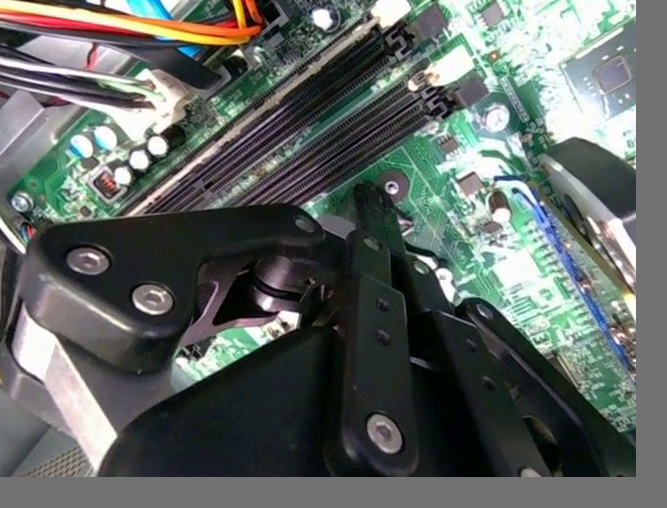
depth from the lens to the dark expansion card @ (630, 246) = 7.9 cm
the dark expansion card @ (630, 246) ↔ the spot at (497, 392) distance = 3.6 cm
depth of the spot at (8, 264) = 20.2 cm
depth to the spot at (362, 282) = 9.5 cm
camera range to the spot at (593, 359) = 17.3 cm
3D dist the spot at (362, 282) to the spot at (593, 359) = 13.2 cm
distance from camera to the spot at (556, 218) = 11.2 cm
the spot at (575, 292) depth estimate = 16.0 cm
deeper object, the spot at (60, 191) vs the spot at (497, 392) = the spot at (60, 191)
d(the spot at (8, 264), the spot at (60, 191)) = 5.8 cm
